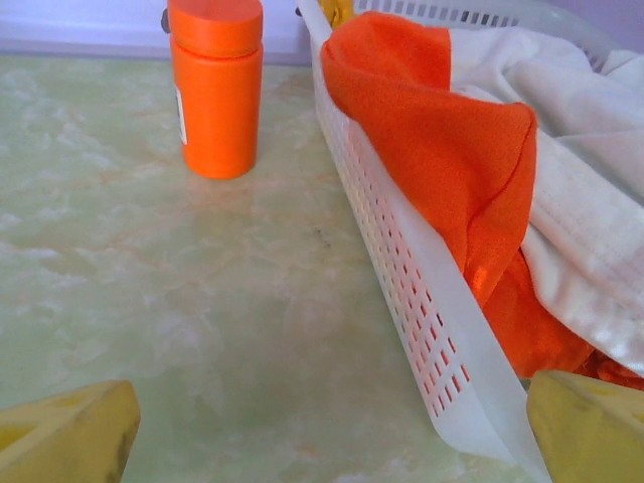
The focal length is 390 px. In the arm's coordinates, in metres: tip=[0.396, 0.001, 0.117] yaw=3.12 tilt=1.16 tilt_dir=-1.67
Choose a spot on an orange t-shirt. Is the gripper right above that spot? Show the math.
Orange t-shirt: pixel (443, 141)
Where the gripper would land: (291, 481)
Error right in the picture ≈ 0.032 m
Error up in the picture ≈ 0.072 m
Picture right, in the arm's axes = (cos(yaw), sin(yaw)) = (cos(3.12), sin(3.12)) = (-1.000, 0.022)
Picture up, in the arm's axes = (-sin(yaw), cos(yaw)) = (-0.022, -1.000)
Move = error right × picture right + error up × picture up = 0.032 × (-1.000, 0.022) + 0.072 × (-0.022, -1.000) = (-0.034, -0.071) m
New position = tip + move = (0.396, 0.001) + (-0.034, -0.071) = (0.362, -0.070) m
Distance to move = √((-0.034)² + (-0.071)²) = 0.079 m
Lined up (within 0.02 m)? 0.079 ≥ 0.02, so no
